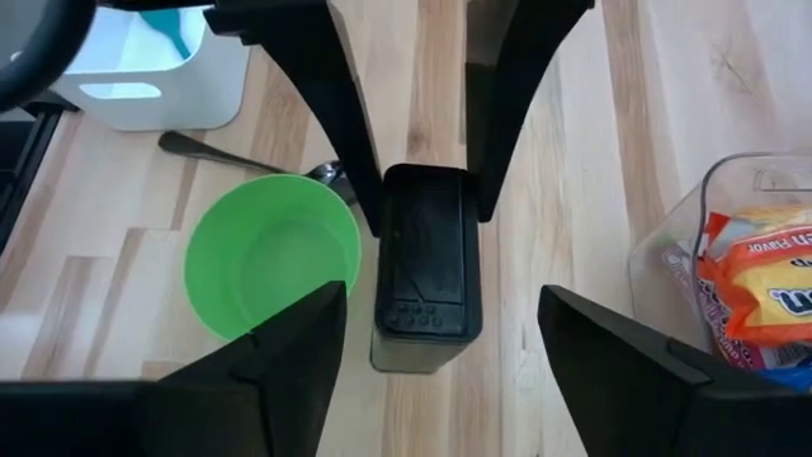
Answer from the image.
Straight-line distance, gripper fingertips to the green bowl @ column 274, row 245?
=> approximately 23.7 cm
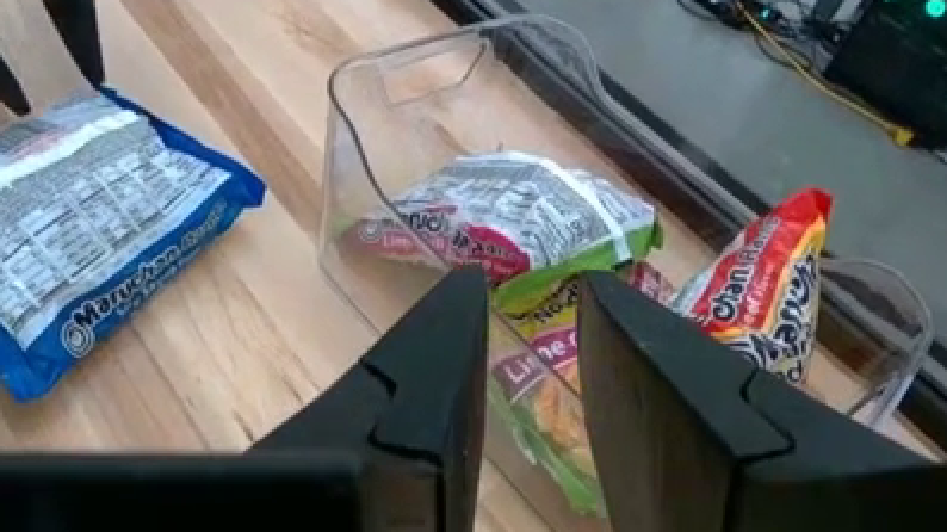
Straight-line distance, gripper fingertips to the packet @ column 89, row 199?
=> approximately 27.7 cm
